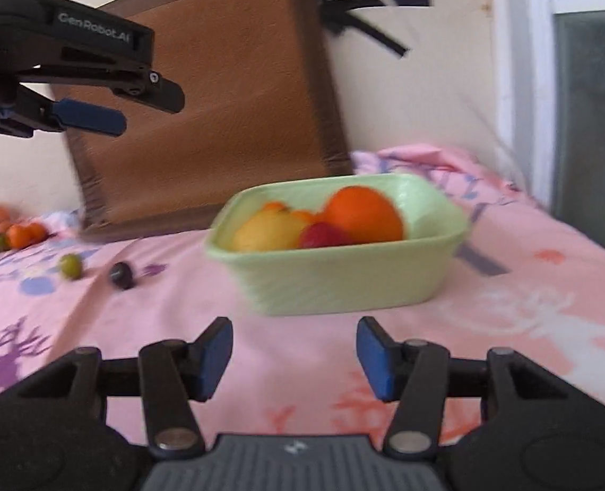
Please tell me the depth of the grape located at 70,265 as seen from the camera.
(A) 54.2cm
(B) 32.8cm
B
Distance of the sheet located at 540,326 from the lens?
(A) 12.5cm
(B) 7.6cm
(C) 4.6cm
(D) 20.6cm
D
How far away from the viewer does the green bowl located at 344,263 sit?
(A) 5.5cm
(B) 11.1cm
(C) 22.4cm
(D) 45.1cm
C
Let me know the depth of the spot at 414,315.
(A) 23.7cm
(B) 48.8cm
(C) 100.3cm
A
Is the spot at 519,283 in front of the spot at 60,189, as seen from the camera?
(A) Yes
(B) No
A
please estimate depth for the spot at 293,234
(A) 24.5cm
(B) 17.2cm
A
